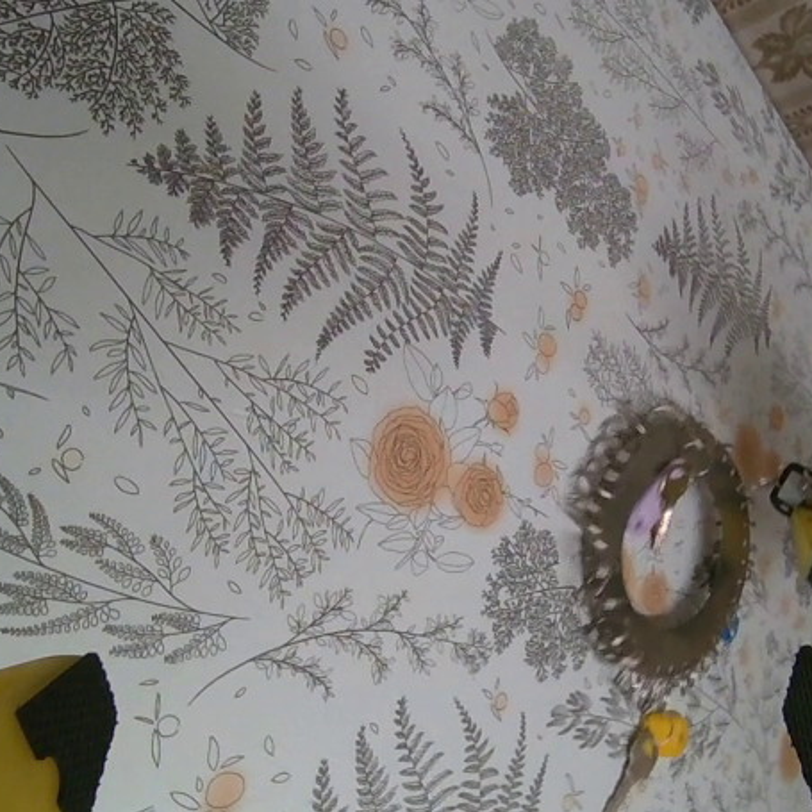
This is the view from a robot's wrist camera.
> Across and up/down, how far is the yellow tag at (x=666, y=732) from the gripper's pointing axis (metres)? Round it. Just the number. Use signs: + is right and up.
[0.12, -0.24]
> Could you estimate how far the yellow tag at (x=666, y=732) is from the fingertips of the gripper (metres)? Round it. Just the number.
0.34
